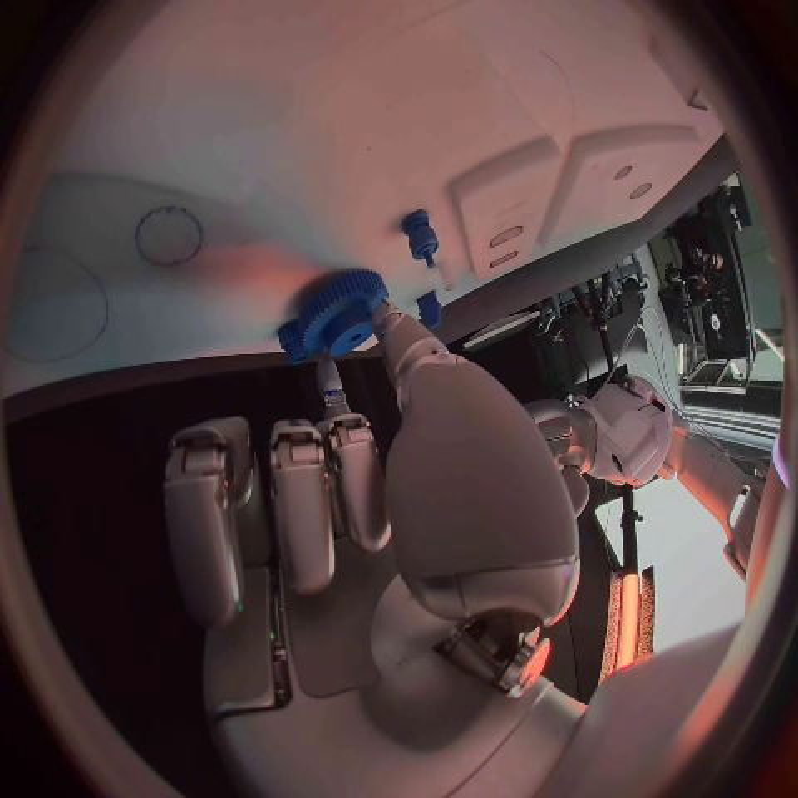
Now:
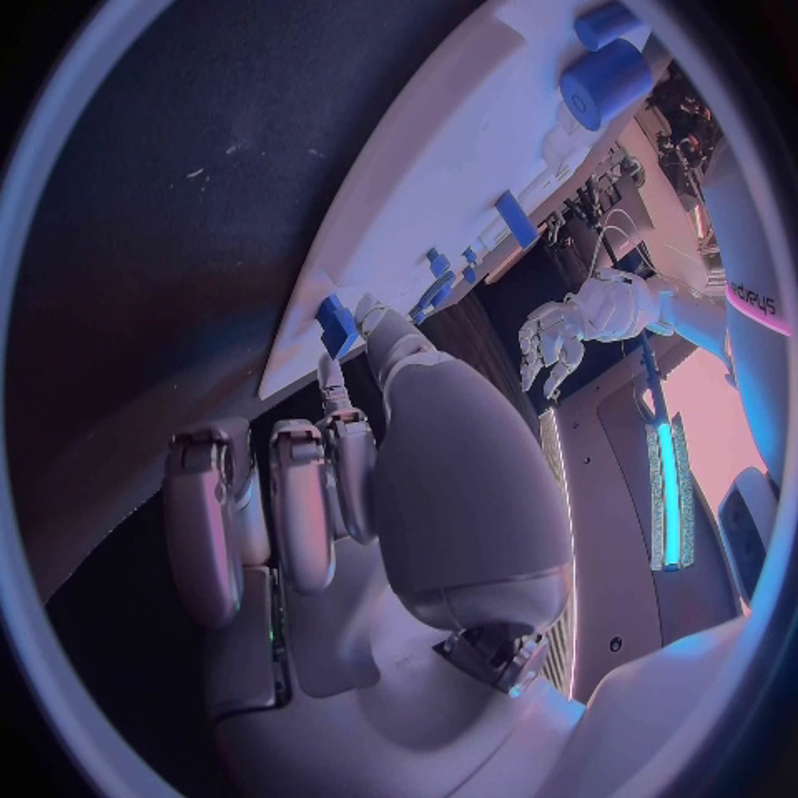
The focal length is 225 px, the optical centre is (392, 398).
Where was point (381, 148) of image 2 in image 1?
out of view
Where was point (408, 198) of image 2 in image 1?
out of view
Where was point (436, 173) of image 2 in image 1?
out of view
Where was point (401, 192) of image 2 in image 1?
out of view
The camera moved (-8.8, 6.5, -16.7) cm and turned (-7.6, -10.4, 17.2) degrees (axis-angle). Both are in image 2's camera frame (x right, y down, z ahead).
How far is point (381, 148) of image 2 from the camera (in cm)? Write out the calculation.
In image 1: out of view, so can't triangulate
Estimated depth ≈ 6.1 cm
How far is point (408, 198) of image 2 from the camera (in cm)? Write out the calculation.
In image 1: out of view, so can't triangulate
Estimated depth ≈ 7.4 cm
